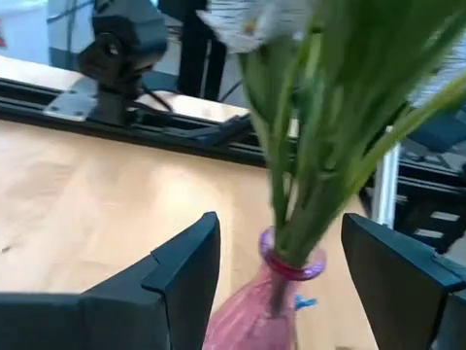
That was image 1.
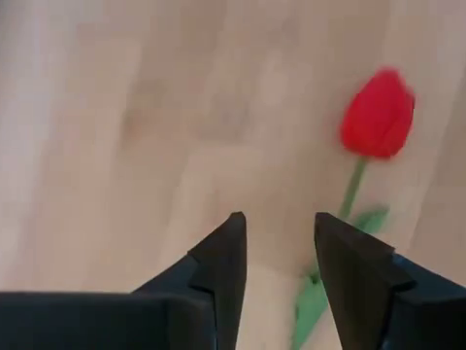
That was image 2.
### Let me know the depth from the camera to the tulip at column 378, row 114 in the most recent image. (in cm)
17.0

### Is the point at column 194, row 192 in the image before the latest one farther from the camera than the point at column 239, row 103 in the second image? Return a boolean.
True

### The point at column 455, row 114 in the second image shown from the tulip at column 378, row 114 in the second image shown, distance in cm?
5.3

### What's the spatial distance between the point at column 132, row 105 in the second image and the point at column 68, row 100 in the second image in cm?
4.7

